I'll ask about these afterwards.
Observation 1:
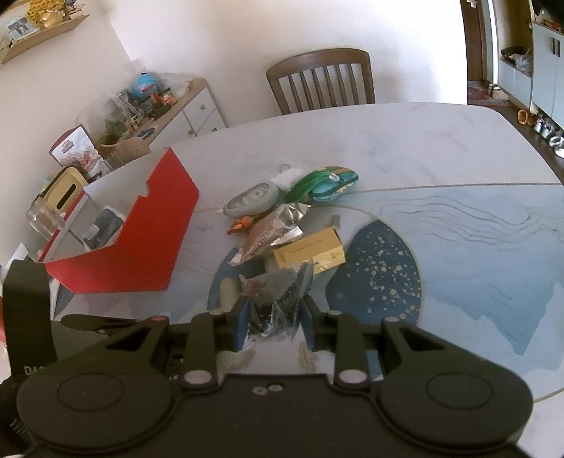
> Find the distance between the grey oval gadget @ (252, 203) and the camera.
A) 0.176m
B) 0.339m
B) 0.339m
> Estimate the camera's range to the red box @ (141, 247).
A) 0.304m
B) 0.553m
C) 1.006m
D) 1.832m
A) 0.304m
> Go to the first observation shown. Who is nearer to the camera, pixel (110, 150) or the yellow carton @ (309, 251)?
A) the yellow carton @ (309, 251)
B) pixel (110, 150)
A) the yellow carton @ (309, 251)
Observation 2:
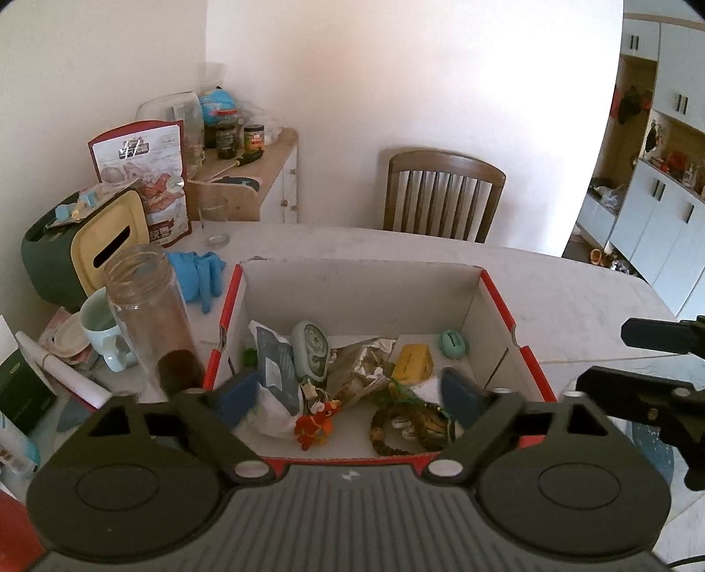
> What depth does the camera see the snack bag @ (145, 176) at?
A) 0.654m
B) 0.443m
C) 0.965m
B) 0.443m
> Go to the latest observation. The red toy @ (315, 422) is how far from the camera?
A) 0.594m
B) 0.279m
B) 0.279m
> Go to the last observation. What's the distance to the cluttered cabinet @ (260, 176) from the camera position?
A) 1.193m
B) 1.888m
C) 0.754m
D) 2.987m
C) 0.754m
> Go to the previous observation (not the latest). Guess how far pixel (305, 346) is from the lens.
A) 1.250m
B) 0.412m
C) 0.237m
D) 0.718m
C) 0.237m
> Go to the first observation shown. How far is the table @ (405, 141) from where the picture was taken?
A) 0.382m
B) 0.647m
A) 0.382m
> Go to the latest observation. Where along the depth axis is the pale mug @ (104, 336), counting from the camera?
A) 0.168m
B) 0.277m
B) 0.277m
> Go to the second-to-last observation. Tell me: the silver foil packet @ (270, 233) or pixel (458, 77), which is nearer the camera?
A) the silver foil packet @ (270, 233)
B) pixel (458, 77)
A) the silver foil packet @ (270, 233)
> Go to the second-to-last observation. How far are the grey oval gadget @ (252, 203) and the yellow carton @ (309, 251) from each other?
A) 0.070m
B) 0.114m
B) 0.114m
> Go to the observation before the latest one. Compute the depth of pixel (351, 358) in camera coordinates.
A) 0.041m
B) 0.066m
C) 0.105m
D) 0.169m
B) 0.066m
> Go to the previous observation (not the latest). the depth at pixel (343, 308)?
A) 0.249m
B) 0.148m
A) 0.249m
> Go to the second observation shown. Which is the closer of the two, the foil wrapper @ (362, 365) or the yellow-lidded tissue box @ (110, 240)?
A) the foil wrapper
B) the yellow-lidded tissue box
A) the foil wrapper
